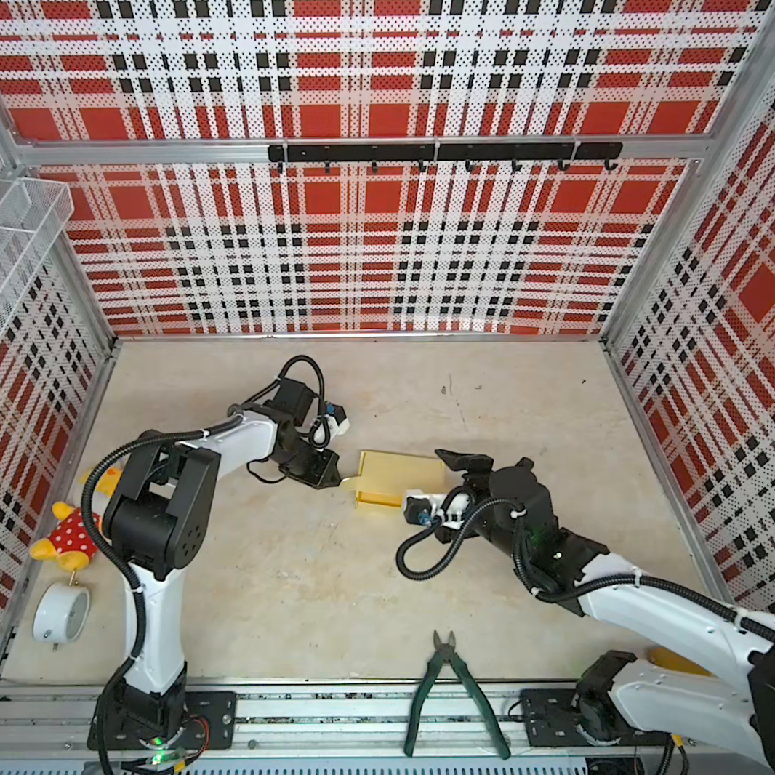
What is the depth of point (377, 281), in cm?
118.0
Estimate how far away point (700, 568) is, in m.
0.91
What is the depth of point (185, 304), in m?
1.22
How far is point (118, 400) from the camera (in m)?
1.14
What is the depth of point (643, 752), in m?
0.72
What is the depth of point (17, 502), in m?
0.94
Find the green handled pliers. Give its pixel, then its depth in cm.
(444, 652), 80.3 cm
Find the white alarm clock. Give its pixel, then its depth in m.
(62, 613), 0.778 m
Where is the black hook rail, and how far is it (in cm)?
(280, 156), 89.8 cm
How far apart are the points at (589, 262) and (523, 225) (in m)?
0.18
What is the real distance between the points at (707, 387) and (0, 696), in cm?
125.7
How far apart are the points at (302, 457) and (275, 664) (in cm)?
31.3
